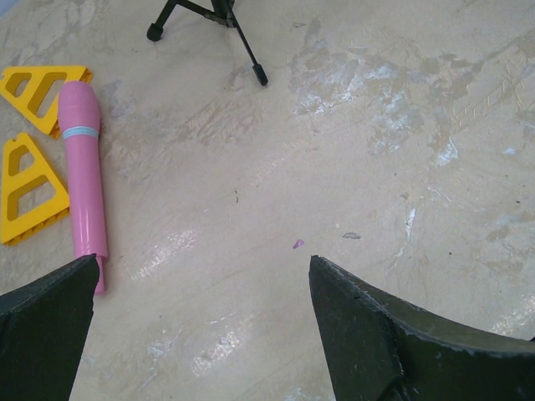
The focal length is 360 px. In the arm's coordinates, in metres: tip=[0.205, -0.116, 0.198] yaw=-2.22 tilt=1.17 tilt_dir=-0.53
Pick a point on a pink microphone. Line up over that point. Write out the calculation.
Pink microphone: pixel (78, 104)
Going straight down, the gripper lands at: (270, 293)
Error right in the picture ≈ -0.194 m
Error up in the picture ≈ 0.198 m
Picture right, in the arm's axes = (cos(yaw), sin(yaw)) = (cos(-2.22), sin(-2.22)) = (-0.605, -0.797)
Picture up, in the arm's axes = (-sin(yaw), cos(yaw)) = (0.797, -0.605)
Move = error right × picture right + error up × picture up = -0.194 × (-0.605, -0.797) + 0.198 × (0.797, -0.605) = (0.275, 0.035) m
Goal = tip + move = (0.205, -0.116) + (0.275, 0.035) = (0.480, -0.081) m
Length of the move = √(0.275² + 0.035²) = 0.277 m
Lined up already (within 0.02 m)? 0.277 ≥ 0.02, so no
